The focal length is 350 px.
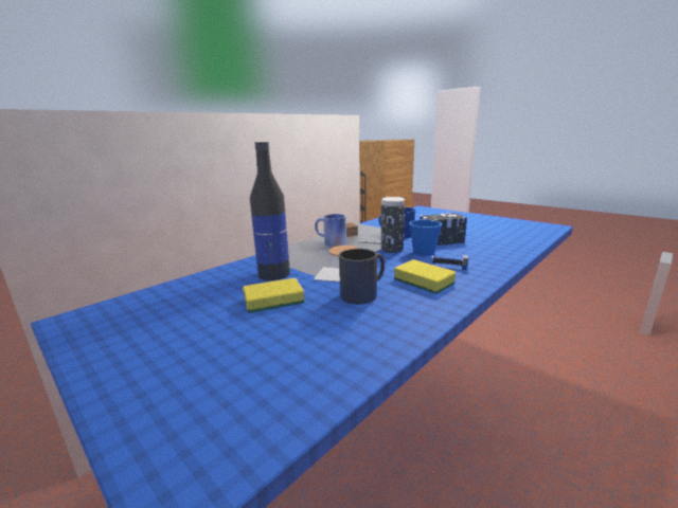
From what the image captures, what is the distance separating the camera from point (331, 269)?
84.8 centimetres

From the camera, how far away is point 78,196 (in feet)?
3.101

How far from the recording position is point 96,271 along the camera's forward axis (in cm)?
101.2

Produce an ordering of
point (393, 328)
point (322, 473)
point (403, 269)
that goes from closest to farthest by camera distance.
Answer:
point (393, 328), point (403, 269), point (322, 473)

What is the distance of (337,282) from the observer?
78.2 centimetres

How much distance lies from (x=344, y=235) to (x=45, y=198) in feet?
2.565

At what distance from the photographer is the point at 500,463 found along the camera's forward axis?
1.100m

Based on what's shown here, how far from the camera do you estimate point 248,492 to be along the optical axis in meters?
0.329

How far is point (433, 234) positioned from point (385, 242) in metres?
0.130

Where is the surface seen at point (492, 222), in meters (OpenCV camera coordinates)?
(0.537, -0.110, 1.236)

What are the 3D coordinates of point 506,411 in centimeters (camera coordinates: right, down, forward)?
(62.0, 58.1, 130.0)

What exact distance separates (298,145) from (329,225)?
0.578 m

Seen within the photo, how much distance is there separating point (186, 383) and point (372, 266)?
36.2 cm

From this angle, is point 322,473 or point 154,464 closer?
point 154,464

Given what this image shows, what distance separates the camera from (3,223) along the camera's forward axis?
849 millimetres

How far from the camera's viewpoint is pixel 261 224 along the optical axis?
0.761 metres

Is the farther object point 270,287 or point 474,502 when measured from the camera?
point 474,502
